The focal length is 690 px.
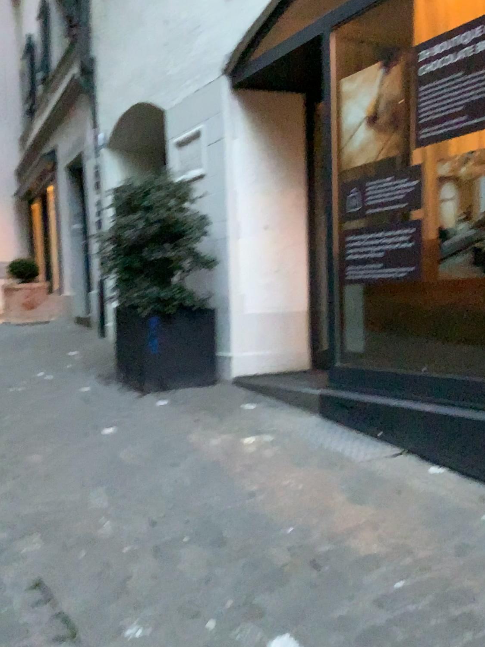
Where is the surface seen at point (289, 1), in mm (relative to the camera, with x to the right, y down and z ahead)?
(308, -2087, 4492)

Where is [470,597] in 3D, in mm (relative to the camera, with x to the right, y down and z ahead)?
(748, 895, 2231)

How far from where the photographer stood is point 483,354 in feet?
11.3

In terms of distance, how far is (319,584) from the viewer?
2.31 m

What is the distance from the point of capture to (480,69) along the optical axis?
131 inches

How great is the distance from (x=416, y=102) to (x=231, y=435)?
202 cm

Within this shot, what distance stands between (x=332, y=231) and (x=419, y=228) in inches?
31.5

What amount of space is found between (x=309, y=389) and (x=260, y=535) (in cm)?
209

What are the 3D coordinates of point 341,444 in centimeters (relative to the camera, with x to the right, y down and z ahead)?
(54, 66, 369)

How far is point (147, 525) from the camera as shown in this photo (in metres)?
2.76

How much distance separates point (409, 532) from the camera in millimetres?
2676

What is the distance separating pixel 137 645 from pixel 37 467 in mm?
1594

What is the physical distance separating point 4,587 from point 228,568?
29.8 inches

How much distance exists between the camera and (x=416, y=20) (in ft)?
11.7

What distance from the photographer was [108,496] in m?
3.05

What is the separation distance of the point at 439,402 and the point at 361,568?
1.38 m

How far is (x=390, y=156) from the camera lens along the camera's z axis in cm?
384

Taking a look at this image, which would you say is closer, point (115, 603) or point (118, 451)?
point (115, 603)

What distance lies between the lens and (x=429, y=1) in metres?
3.50

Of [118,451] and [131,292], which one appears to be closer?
[118,451]

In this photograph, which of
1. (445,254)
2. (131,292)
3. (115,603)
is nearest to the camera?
(115,603)

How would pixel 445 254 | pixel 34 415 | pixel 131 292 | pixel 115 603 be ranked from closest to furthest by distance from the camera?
1. pixel 115 603
2. pixel 445 254
3. pixel 34 415
4. pixel 131 292
